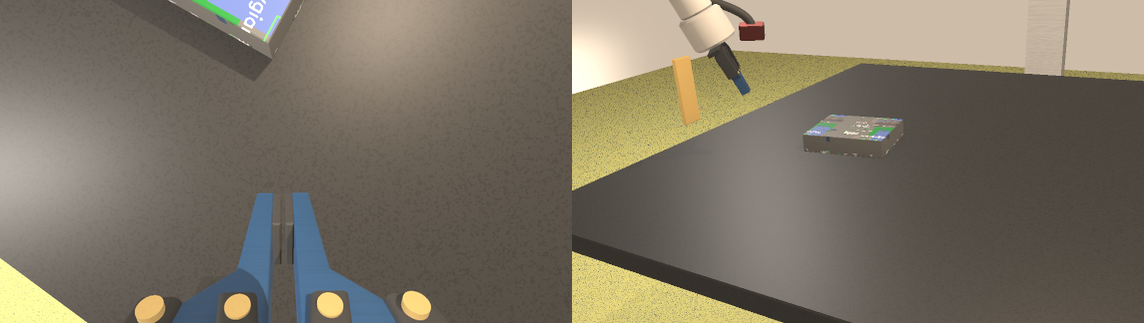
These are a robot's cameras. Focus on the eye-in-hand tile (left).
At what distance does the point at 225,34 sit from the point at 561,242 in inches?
11.82

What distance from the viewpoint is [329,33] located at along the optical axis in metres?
0.202

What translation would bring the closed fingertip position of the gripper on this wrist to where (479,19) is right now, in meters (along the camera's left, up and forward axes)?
(-0.142, 0.120, 0.110)

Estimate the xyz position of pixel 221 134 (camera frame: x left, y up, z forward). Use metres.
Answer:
(0.050, 0.021, 0.210)

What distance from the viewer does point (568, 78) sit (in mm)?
199

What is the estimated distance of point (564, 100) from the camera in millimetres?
199

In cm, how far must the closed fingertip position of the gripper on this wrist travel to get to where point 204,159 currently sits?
13.9

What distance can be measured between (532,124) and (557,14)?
80 mm

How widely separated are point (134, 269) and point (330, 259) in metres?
0.157

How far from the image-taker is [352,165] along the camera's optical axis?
0.207 m

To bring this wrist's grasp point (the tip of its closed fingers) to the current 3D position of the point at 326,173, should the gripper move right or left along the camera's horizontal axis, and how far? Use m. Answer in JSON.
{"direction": "right", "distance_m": 0.032}

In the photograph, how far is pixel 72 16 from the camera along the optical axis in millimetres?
208

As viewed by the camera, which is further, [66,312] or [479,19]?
[66,312]

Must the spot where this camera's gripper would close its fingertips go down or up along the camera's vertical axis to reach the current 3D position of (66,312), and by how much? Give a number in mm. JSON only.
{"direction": "down", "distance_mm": 647}

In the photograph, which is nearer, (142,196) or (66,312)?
(142,196)

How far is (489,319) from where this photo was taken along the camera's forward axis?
8.30 inches

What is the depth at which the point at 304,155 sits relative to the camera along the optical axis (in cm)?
20.8

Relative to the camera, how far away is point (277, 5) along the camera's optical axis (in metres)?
0.171

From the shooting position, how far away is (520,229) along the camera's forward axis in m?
0.206

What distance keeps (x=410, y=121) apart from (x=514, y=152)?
0.267ft

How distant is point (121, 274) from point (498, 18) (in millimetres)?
348

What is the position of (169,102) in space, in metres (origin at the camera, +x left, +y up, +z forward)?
(0.090, 0.046, 0.210)

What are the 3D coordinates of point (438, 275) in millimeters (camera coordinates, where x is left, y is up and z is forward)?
(-118, -88, 210)

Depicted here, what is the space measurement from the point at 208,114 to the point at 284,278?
0.141 m
